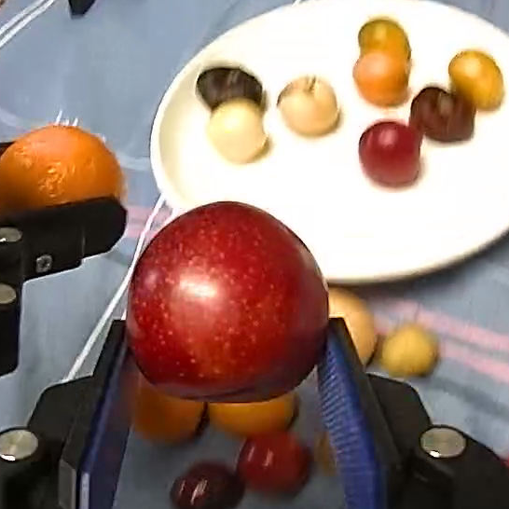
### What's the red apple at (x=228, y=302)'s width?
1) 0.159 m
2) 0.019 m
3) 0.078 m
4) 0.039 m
4

